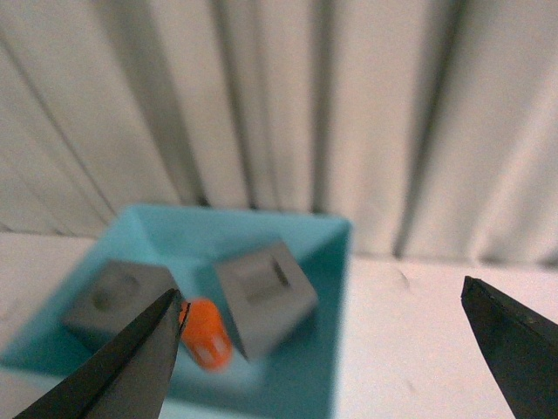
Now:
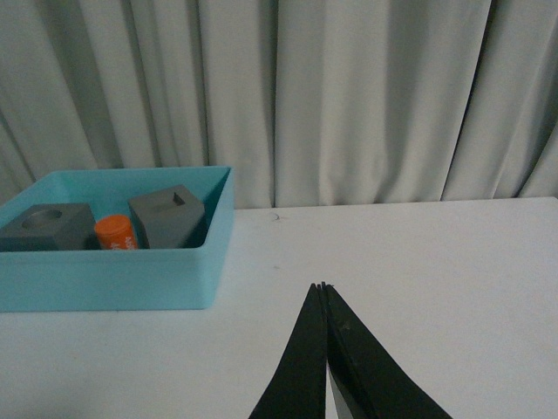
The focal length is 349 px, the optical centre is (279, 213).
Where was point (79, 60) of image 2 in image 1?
[151, 76]
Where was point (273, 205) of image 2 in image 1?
[395, 254]
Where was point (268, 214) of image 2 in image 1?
[390, 271]
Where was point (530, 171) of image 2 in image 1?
out of view
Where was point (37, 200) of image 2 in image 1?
[112, 250]
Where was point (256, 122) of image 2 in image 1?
[395, 163]
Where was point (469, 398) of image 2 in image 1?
out of view
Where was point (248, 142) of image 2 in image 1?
[378, 187]
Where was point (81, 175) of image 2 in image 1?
[160, 212]
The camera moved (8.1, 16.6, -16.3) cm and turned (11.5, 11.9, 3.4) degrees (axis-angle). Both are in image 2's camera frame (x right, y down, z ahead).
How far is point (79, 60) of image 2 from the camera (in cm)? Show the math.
Match in image 1: (151, 76)
Lens distortion: small
Without the rotation = (151, 76) rotated by (-11.5, -11.9, -3.4) degrees = (64, 152)
Parallax in y = 152 - 60 = 92 px
Pixels from centre = 152 - 213 = -61 px
Depth = (focal length × move down - pixels from centre × move ahead) / parallax = (349 × 16.6 - (-61) × (-16.3)) / 92 = (5793.4 - 994.3) / 92 = 4799.1 / 92 = 52.2 cm
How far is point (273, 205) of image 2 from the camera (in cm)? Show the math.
Match in image 1: (395, 254)
Lens distortion: small
Without the rotation = (395, 254) rotated by (-11.5, -11.9, -3.4) degrees = (326, 319)
Parallax in y = 319 - 205 = 114 px
Pixels from centre = 319 - 213 = 106 px
Depth = (focal length × move down - pixels from centre × move ahead) / parallax = (349 × 16.6 - 106 × (-16.3)) / 114 = (5793.4 - (-1727.8)) / 114 = 7521.2 / 114 = 66.0 cm
